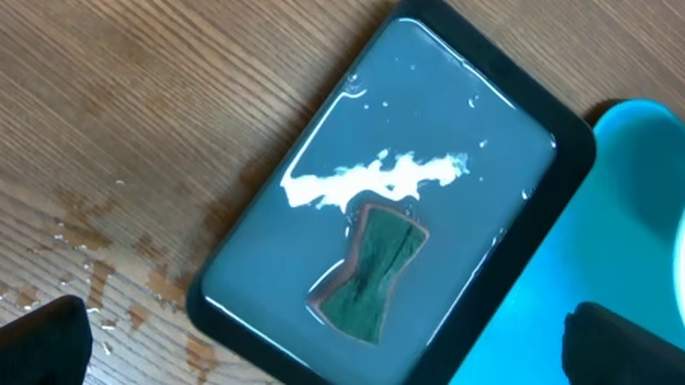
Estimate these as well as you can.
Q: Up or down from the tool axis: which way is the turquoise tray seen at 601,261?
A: You'd move down.
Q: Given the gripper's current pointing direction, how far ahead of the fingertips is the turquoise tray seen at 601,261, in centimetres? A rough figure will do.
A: That'd be 25 cm.
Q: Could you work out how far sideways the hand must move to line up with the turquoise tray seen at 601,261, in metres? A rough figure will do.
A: Something like 0.22 m right.
